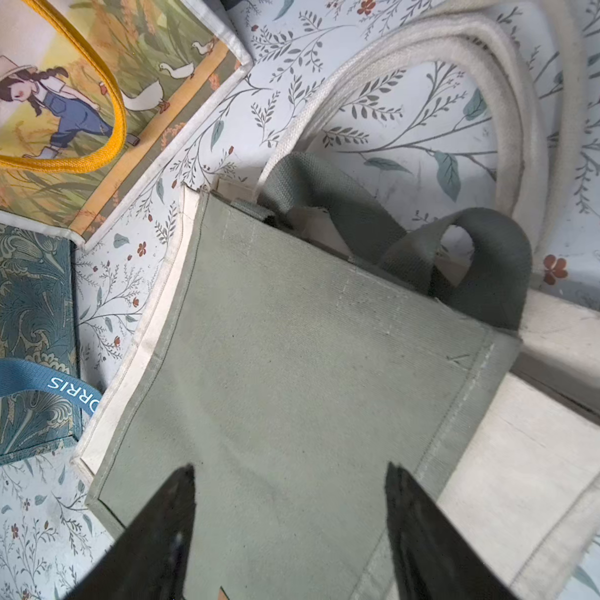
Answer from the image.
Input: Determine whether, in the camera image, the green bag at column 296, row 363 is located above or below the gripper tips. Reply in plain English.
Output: The green bag at column 296, row 363 appears above the gripper tips in the camera image.
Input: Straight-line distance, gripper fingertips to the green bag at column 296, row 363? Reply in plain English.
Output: The gap between the jaw tips and the green bag at column 296, row 363 is about 13.1 cm.
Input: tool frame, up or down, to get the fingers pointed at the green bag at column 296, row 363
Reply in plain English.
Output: To aim directly at the green bag at column 296, row 363, the end effector must shift, in its own frame, down.
